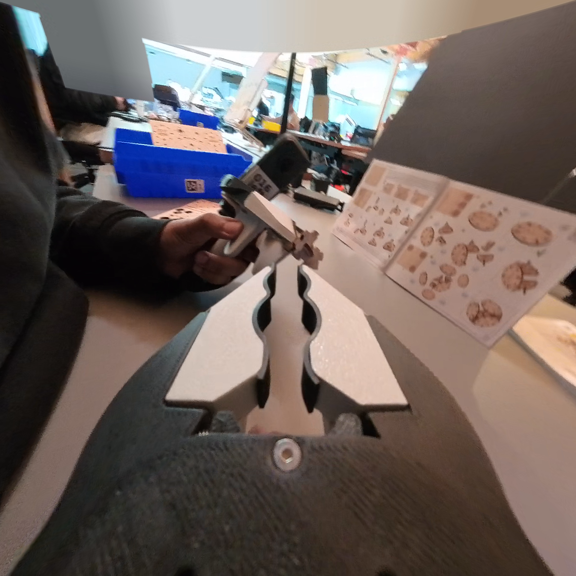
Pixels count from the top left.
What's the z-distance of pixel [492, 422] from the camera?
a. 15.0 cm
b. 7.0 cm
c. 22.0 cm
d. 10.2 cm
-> c. 22.0 cm
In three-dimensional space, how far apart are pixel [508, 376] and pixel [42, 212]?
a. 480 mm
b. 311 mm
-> a. 480 mm
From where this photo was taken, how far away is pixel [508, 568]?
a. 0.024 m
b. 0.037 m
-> b. 0.037 m
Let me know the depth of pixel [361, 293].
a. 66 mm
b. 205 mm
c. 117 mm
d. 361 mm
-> d. 361 mm
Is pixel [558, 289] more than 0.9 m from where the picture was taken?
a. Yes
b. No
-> a. Yes
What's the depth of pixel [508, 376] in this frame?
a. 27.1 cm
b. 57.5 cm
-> a. 27.1 cm
